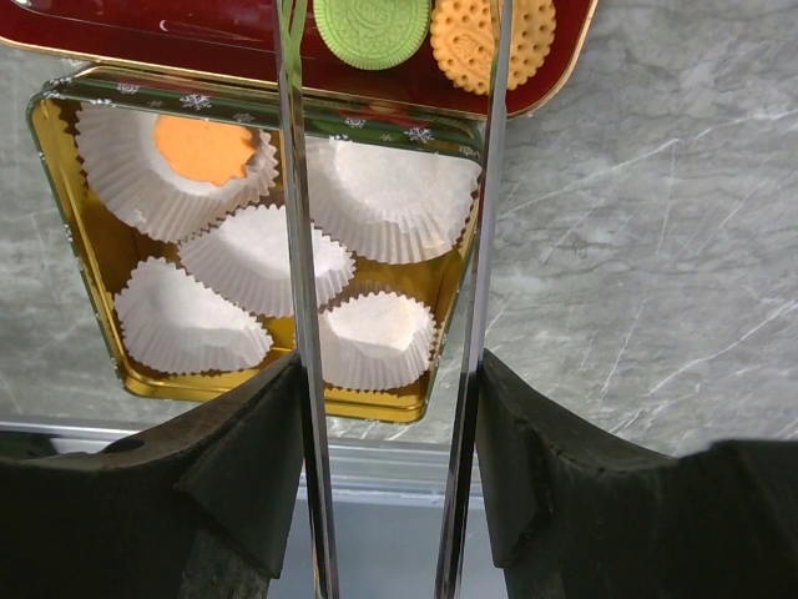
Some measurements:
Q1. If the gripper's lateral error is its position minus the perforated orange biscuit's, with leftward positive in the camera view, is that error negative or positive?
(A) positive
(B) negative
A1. (A)

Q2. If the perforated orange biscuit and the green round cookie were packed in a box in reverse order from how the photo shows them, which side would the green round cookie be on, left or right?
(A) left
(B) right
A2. (B)

